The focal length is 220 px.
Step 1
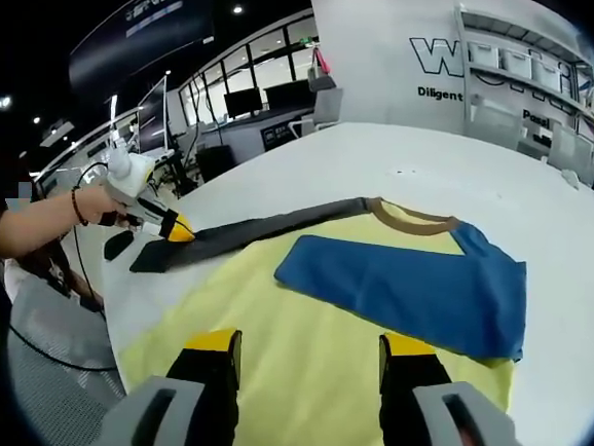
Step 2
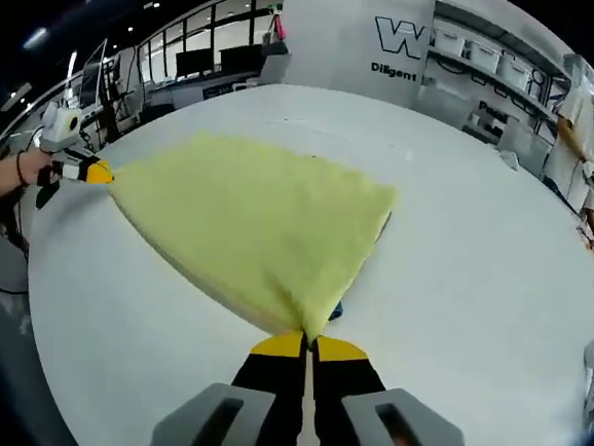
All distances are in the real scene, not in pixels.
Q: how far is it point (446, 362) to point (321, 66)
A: 2.866 m
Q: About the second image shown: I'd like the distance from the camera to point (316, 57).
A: 2.067 m
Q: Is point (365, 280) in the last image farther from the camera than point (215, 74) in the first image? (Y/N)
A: N
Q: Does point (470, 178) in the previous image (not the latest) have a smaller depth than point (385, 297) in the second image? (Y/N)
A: N
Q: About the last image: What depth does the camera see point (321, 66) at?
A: 2.132 m
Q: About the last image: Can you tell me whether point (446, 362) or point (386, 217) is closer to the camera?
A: Point (446, 362)
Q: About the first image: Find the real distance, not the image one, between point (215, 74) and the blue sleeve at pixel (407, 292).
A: 5.787 m
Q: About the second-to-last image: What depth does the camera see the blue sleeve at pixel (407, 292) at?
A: 0.186 m
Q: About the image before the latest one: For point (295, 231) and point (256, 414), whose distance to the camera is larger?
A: Point (295, 231)
